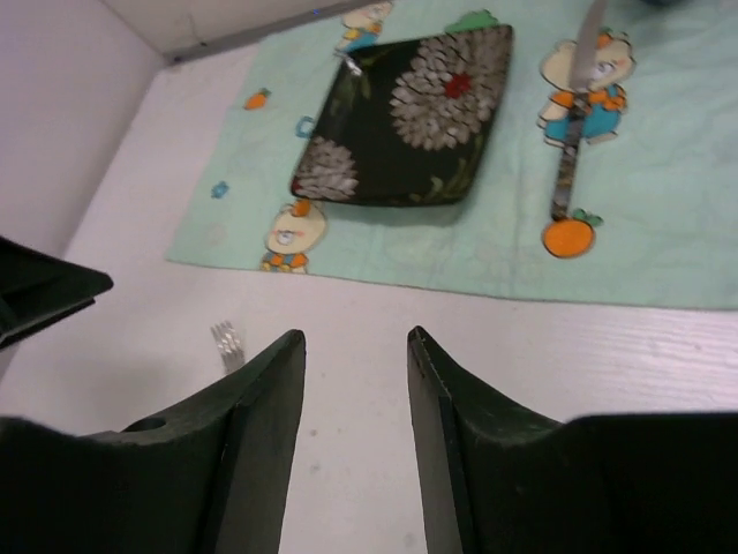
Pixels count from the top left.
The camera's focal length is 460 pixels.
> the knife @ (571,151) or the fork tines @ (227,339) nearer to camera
The knife
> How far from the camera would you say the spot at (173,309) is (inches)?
Approx. 20.0 in
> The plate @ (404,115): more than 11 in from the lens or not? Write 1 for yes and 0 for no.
1
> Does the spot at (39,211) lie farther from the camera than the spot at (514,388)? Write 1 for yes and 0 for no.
1
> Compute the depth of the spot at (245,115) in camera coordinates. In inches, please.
Approx. 23.4 in
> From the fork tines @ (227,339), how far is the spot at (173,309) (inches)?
Approx. 4.1 in
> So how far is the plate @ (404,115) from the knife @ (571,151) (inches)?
Approx. 6.6 in
